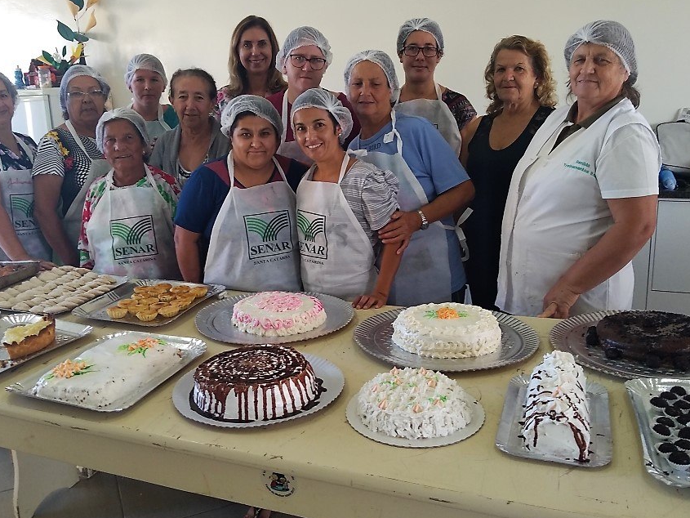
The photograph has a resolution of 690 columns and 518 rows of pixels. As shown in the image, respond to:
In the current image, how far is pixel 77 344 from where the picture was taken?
181cm

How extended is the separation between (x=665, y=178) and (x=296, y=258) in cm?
287

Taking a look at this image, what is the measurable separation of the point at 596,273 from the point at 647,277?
7.59 feet

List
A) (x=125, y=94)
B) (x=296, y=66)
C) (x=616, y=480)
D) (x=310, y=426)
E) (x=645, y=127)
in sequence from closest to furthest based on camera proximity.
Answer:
1. (x=616, y=480)
2. (x=310, y=426)
3. (x=645, y=127)
4. (x=296, y=66)
5. (x=125, y=94)

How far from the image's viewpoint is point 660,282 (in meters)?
4.07

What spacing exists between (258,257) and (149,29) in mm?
4375

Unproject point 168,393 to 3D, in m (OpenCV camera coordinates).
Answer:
(-0.46, 0.35, 1.48)

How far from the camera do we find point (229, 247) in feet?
7.79

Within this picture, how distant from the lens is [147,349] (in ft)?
5.22

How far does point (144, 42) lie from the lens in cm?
576

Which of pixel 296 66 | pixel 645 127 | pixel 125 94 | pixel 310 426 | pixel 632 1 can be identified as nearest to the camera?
pixel 310 426

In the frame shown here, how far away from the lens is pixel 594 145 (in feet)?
6.87

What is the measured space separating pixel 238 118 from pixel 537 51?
1478 millimetres

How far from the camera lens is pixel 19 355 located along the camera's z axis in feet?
5.48

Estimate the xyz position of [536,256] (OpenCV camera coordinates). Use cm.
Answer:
(75, -1, 230)

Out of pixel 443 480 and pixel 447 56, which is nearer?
pixel 443 480

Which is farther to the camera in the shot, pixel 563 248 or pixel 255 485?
pixel 563 248

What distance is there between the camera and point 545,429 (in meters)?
1.16

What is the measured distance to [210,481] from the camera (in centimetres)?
129

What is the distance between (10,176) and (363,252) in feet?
6.61

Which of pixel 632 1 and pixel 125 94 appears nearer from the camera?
pixel 632 1

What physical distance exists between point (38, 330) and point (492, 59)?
235 centimetres

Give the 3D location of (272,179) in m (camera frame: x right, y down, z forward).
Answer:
(-0.31, -0.34, 2.45)
